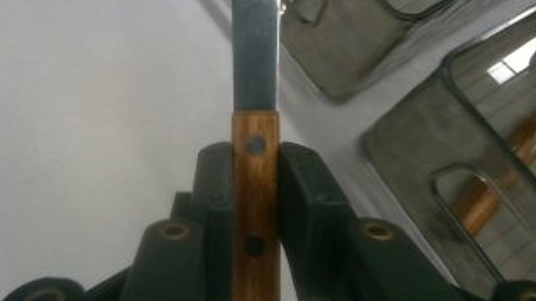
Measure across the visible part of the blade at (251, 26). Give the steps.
Actual size ≈ 1.1 cm
Edge pixels: (233, 26), (277, 27)
Apparent size = √((277 - 233)² + (27 - 26)²) = 44 px
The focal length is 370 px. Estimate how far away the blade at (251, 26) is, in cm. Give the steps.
Distance from the camera = focal length × actual size / apparent size = 370 × 1.1 / 44 = 9.3 cm
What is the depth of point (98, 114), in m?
0.195
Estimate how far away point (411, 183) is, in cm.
17.4
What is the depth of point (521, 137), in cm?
20.1
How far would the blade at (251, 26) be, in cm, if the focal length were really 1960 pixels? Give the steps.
Distance from the camera = focal length × actual size / apparent size = 1960 × 1.1 / 44 = 49.0 cm
